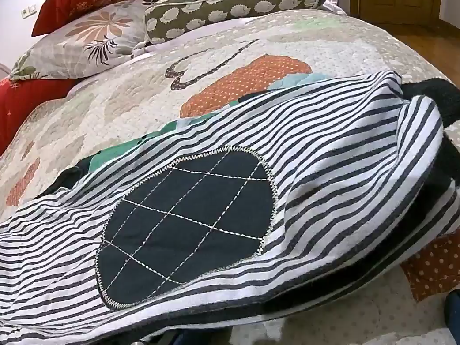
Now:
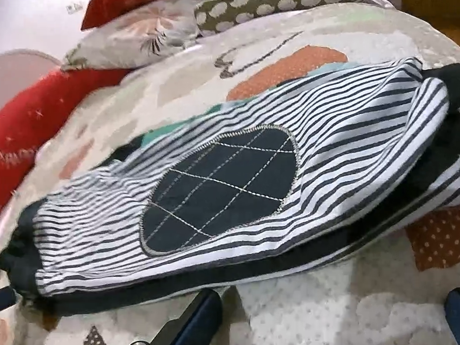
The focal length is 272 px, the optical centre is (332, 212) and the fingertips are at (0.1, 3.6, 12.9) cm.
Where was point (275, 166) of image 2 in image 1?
[248, 198]
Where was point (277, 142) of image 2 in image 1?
[246, 167]
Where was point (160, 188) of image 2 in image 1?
[113, 223]
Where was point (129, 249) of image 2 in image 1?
[87, 299]
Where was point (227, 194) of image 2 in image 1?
[196, 233]
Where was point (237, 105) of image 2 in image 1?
[195, 122]
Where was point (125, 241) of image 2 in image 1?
[82, 289]
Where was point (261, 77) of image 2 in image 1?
[216, 89]
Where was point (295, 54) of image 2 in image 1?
[252, 64]
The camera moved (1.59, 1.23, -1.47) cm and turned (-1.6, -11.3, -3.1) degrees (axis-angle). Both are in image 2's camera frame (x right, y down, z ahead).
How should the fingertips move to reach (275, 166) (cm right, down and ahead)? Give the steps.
Same point in image 1: (248, 198)
Lens distortion: small
Corrected for the turn = (248, 198) rotated by (1.6, 11.3, 3.1) degrees = (305, 188)
Disparity in x = 305 - 275 = 30 px
Pixels from centre = 305 - 332 = -27 px
Depth = (focal length * move right - pixels from centre * move ahead) / disparity = (272 * 1.59 - (-27) * (-1.47)) / 30 = (432.48 - 39.69) / 30 = 392.79 / 30 = 13.1 cm
Right of the camera = (x - centre x) * depth / focal length = (275 - 332) * 13.1 / 272 = -2.7 cm
Down from the camera = (y - centre y) * depth / focal length = (166 - 212) * 13.1 / 272 = -2.2 cm
From the fingertips = (right, down, depth) - fingertips = (-2.7, -2.2, 13.1) - (0.1, 3.6, 12.9) = (-2.8, -5.8, 0.2) cm
Would the fingertips close on that exact spot? no
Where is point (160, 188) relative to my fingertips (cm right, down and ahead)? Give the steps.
Same point in image 1: (113, 223)
Lens distortion: too large to triangulate
Depth by eye: about 15.8 cm
Right of the camera: about -11.7 cm
Down from the camera: about -1.6 cm
From the fingertips = (right, down, depth) - fingertips = (-11.7, -1.6, 15.8) - (0.1, 3.6, 12.9) = (-11.8, -5.2, 2.9) cm
Would the fingertips close on that exact spot? no
